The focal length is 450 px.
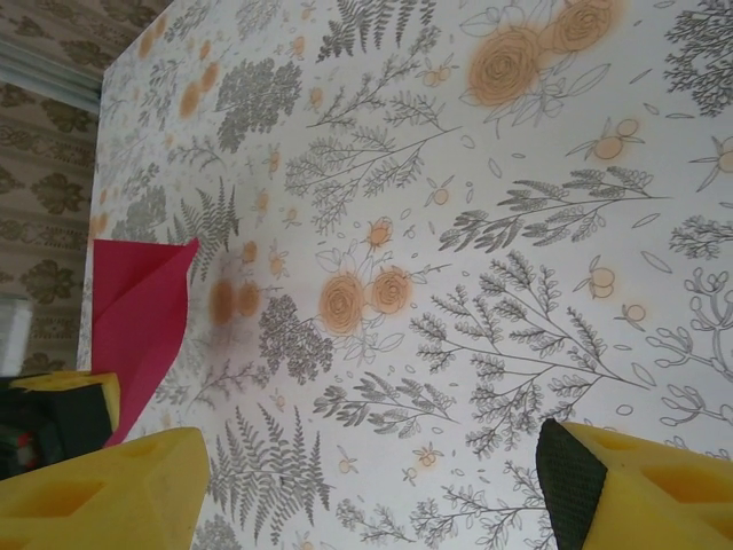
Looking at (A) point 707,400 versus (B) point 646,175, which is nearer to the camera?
(A) point 707,400

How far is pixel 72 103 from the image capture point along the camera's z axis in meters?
0.720

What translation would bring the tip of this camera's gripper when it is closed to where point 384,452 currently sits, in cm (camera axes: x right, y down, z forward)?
(0.7, 7.0, 17.3)

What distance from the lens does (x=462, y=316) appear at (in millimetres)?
244

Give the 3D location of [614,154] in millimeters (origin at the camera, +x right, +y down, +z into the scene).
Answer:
(112, -55, 203)

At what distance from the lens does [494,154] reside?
0.242m

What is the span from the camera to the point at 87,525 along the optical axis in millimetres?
57

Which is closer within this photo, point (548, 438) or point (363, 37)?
point (548, 438)

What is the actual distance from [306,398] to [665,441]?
0.214 metres

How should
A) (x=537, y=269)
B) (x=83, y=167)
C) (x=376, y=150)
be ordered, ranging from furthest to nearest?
(x=83, y=167) → (x=376, y=150) → (x=537, y=269)

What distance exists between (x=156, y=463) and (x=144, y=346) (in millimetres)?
287

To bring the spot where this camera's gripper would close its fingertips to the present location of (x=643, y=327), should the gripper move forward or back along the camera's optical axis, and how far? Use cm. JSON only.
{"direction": "forward", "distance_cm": 9.5}

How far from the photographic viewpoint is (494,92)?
9.70 inches

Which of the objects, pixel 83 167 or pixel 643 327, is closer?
pixel 643 327

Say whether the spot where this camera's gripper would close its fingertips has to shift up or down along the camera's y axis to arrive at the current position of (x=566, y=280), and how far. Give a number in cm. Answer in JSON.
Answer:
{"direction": "up", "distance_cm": 3.3}

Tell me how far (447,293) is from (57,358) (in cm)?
67.5

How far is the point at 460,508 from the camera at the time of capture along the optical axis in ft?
0.758

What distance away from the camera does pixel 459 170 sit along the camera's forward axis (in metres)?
0.255

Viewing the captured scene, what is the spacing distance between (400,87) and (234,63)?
222 mm

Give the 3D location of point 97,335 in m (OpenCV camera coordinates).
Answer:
(-0.183, 0.041, 0.299)

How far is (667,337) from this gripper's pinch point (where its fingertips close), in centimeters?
15.1

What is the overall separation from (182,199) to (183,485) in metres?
0.431

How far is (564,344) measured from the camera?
20.8cm

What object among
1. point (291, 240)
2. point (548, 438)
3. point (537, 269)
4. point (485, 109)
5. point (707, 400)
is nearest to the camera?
point (548, 438)

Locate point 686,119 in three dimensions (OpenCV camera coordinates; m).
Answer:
(0.133, -0.065, 0.186)

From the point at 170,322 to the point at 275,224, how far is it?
0.369ft

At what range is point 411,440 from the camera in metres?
0.255
